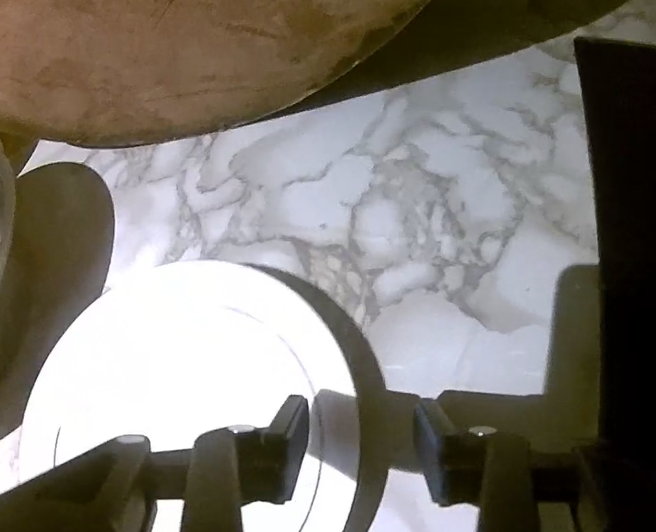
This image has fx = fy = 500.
- What's the camera depth reading for the surface at (421,212)?
- Approximately 214 millimeters
- What's the camera depth reading for the surface at (318,531)?
- Approximately 150 millimeters
- What's the camera depth reading for the surface at (127,24)?
- Approximately 206 millimeters
- What's the camera depth reading for the surface at (308,277)?
- Approximately 212 millimeters
- What's the camera depth reading for the surface at (320,456)?
- Approximately 166 millimeters
- What's the camera depth reading for the surface at (354,109)?
- Approximately 258 millimeters
- From this vantage point, how far off is the surface at (273,372)?
- Approximately 183 millimeters
